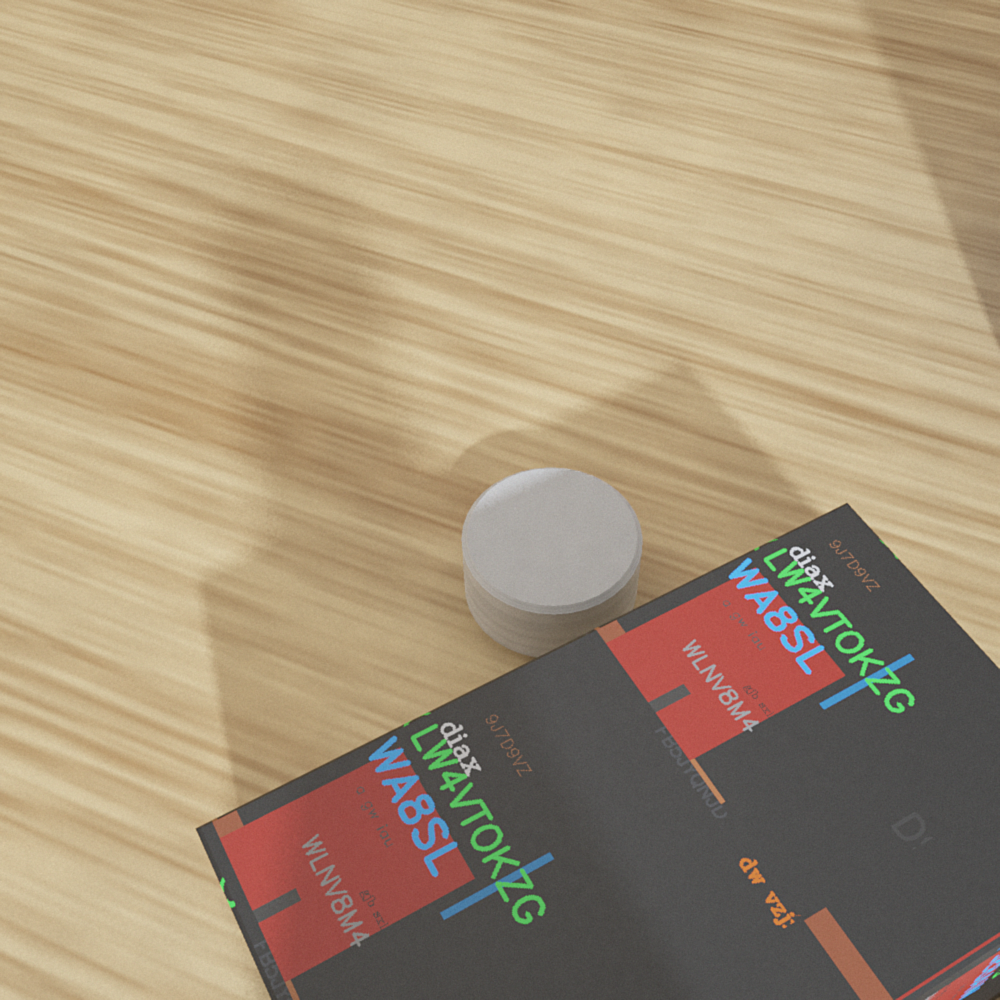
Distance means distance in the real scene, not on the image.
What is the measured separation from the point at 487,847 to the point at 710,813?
0.034 metres

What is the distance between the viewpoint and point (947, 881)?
189 millimetres

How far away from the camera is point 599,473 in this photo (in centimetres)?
32.2

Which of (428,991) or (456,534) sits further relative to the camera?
(456,534)

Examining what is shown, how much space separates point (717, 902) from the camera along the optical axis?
0.188 metres

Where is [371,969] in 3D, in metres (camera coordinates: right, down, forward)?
(-0.018, 0.066, 0.183)

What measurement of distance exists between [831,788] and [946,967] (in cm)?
2.9

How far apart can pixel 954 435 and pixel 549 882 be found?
18.8 centimetres

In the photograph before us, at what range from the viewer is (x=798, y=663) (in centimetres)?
21.2

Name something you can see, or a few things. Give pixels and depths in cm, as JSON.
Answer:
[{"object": "cylinder", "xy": [549, 558], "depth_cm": 28.1}]

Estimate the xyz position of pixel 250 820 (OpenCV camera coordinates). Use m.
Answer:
(-0.038, 0.048, 0.197)

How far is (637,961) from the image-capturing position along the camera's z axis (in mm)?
183

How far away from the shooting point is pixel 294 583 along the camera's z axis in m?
0.304

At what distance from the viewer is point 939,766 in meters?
0.200

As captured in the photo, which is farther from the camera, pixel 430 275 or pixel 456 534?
pixel 430 275

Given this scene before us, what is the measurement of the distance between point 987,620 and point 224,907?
177mm

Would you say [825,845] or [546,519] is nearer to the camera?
[825,845]

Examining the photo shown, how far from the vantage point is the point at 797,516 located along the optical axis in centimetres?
31.3
